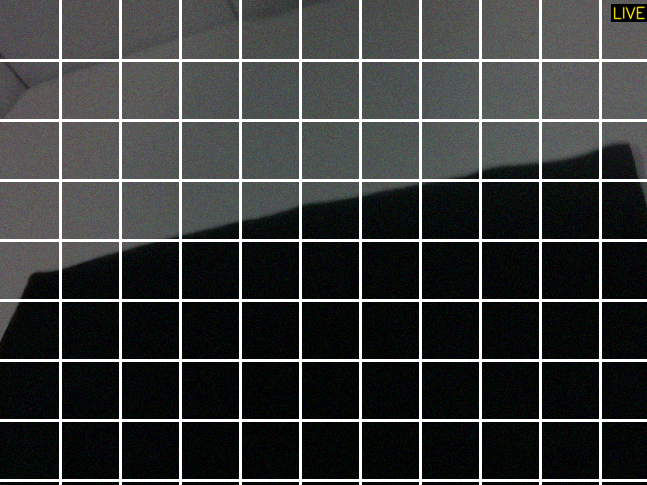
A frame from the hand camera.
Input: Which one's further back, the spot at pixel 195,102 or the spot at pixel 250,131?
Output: The spot at pixel 195,102
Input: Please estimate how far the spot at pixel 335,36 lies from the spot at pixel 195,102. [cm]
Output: About 18.3 cm
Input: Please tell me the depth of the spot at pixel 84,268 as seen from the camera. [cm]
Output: About 57.3 cm
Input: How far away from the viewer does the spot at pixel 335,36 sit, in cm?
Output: About 71.8 cm
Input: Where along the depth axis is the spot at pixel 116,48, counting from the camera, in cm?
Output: About 91.4 cm
